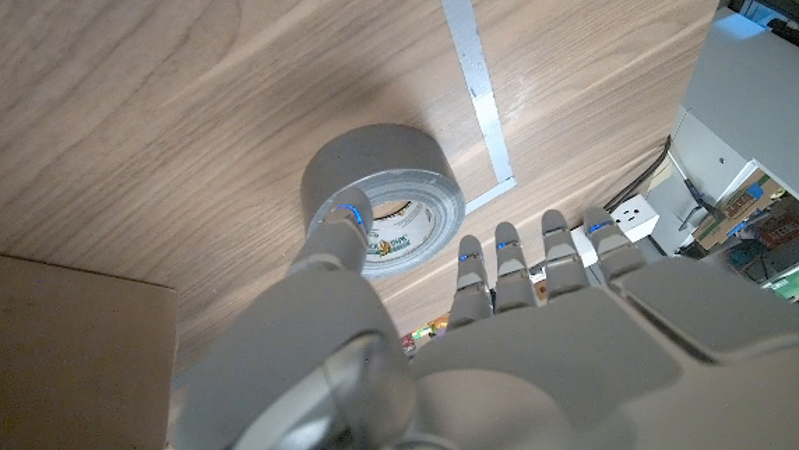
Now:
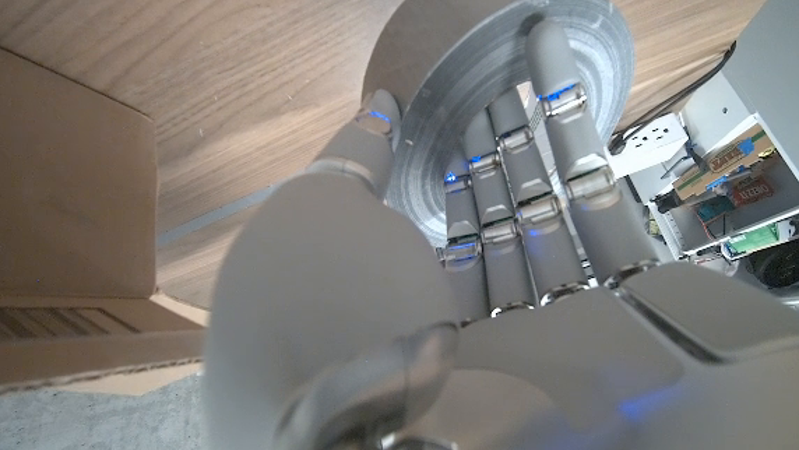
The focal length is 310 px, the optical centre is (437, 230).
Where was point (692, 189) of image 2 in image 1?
[713, 238]
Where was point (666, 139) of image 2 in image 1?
[638, 219]
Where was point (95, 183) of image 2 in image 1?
[126, 358]
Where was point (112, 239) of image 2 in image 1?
[134, 405]
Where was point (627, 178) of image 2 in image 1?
[649, 237]
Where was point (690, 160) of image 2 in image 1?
[703, 209]
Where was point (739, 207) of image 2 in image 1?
[775, 248]
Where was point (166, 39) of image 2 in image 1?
[186, 239]
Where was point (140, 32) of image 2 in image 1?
[168, 239]
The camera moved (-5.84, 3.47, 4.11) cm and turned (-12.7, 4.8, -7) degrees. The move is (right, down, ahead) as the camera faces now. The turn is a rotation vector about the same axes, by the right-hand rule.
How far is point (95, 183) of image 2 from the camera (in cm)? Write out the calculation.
Match in image 1: (126, 358)
Lens distortion: small, but non-square pixels can throw off triangulation
Depth by eye: about 19.3 cm
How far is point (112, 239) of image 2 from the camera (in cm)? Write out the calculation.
Match in image 1: (134, 405)
Lens distortion: small, but non-square pixels can throw off triangulation
Depth by eye: about 19.2 cm
